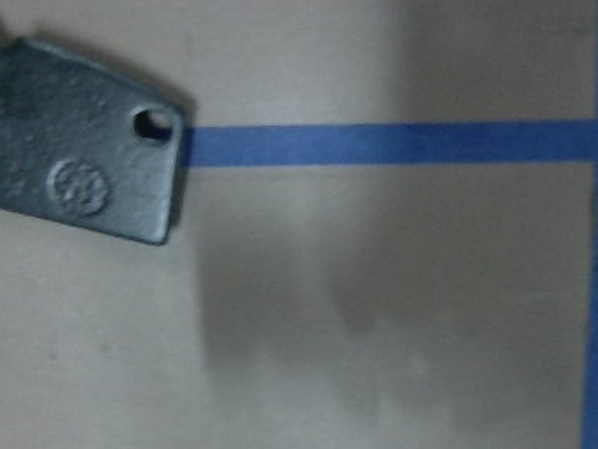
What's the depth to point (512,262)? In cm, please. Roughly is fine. 18 centimeters
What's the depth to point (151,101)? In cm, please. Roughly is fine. 17 centimeters
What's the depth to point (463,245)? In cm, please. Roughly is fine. 18 centimeters
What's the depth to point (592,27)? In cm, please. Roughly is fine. 17 centimeters
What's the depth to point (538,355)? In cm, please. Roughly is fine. 18 centimeters
